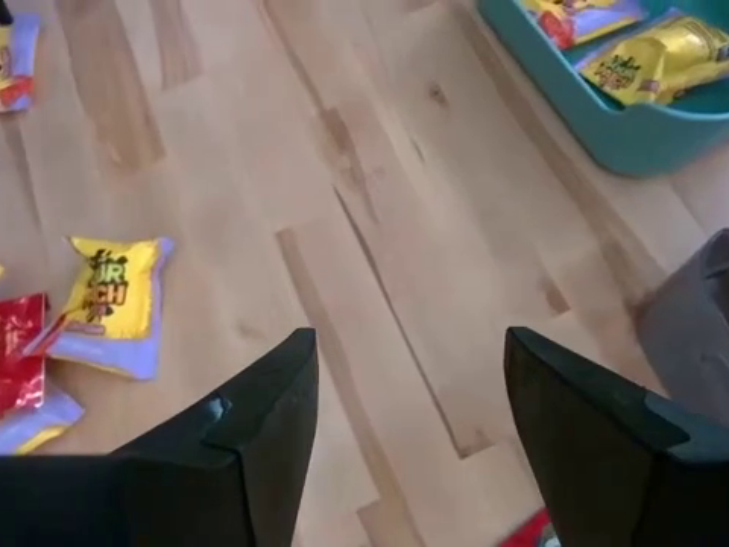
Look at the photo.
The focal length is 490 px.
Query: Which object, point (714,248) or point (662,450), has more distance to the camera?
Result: point (714,248)
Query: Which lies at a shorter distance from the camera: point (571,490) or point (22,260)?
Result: point (571,490)
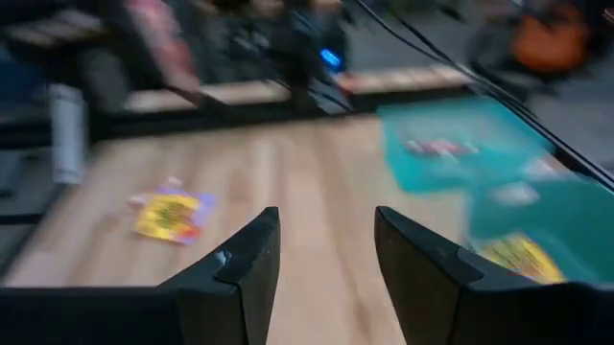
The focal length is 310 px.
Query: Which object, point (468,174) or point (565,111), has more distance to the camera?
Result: point (565,111)
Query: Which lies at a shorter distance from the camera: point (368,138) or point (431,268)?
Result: point (431,268)
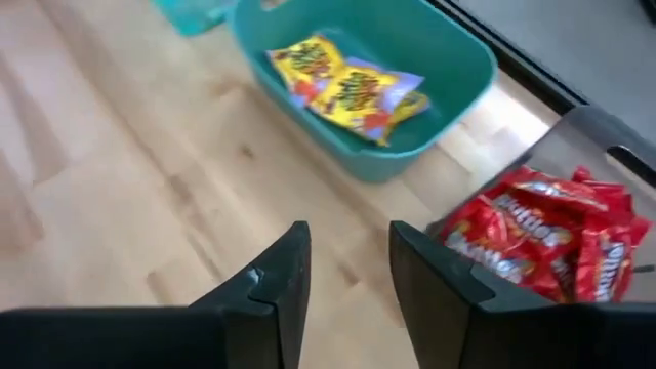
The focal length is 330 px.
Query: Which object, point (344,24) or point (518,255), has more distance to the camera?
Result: point (344,24)
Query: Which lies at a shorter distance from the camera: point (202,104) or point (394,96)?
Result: point (394,96)
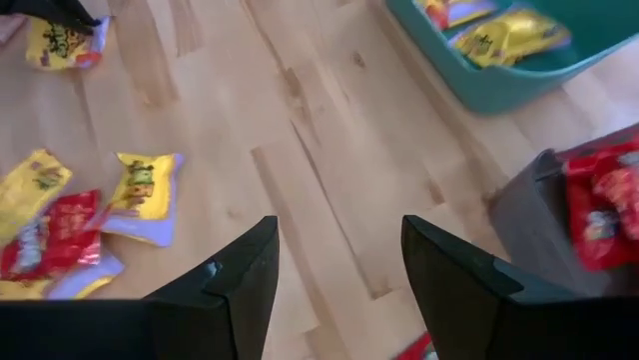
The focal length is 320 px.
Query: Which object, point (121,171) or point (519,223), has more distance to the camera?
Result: point (121,171)
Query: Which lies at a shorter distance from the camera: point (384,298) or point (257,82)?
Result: point (384,298)
